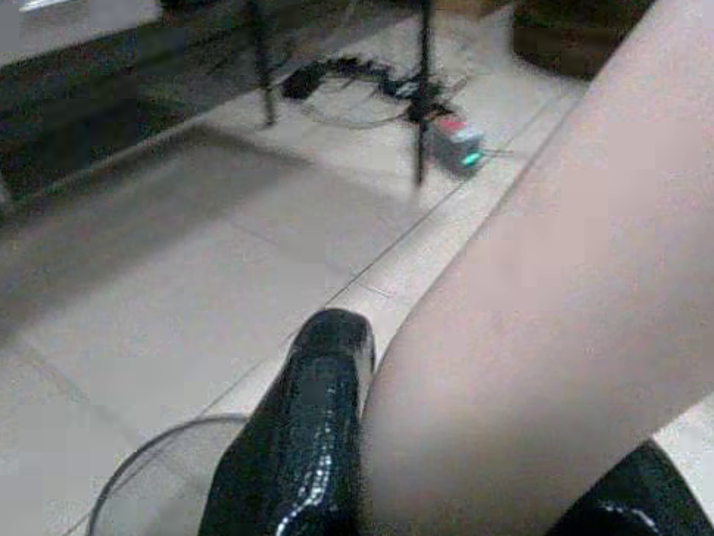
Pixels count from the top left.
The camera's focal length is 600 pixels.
**Question:** Distance from camera: which is greater, point [448, 513] or point [75, 407]?
**Answer:** point [75, 407]

**Question:** depth of point [367, 405]
Give it in meters. Digits only.
**Answer:** 0.067

**Question:** Give me the range from the camera to point [479, 524]. Give it in meters. Digits only.
**Answer:** 0.059

**Question:** which one is more distant point [196, 442] or point [383, 405]
**Answer:** point [196, 442]

**Question:** Find the depth of point [379, 457]. Give it in meters. Digits only.
**Answer:** 0.062

**Question:** What's the as-the-crow-flies distance from point [379, 457] to point [383, 405], in meters? Digits only.
**Answer:** 0.005

**Question:** Please give distance of point [448, 513] from point [367, 405]. Give it in meters. Digits only.
**Answer:** 0.014

